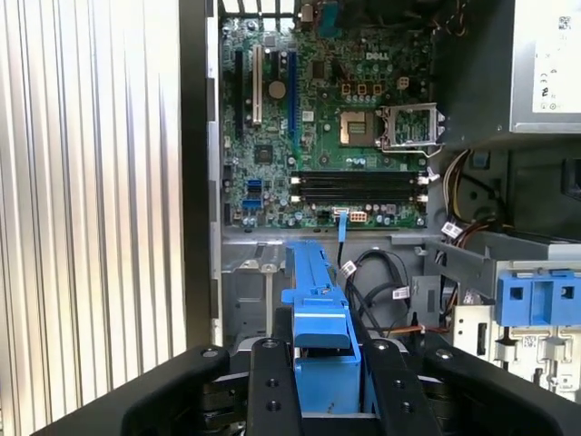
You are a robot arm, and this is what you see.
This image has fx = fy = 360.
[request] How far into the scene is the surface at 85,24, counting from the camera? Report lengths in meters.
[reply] 0.42 m
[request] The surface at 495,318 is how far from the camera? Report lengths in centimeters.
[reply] 30 cm
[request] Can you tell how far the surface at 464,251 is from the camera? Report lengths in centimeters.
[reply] 34 cm
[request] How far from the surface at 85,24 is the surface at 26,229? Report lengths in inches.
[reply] 10 in
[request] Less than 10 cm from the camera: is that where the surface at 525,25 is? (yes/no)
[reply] no
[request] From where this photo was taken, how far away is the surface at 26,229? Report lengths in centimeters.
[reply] 44 cm
